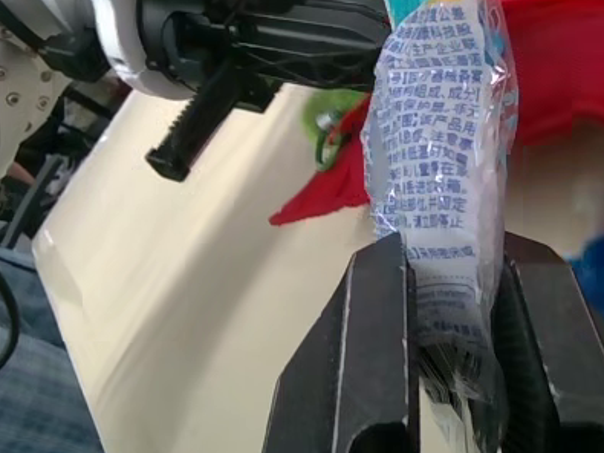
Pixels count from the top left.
camera-to-packet located at (439, 143) distance	7.9 centimeters
spatial distance the surface at (95, 397) to the packet located at (439, 143)	33.1 centimeters
the surface at (204, 28) observed depth	20.3 centimeters
the surface at (204, 34) depth from viewpoint	20.5 centimeters
depth of the surface at (95, 397)	36.1 centimeters
the surface at (329, 19) camera depth	18.8 centimeters
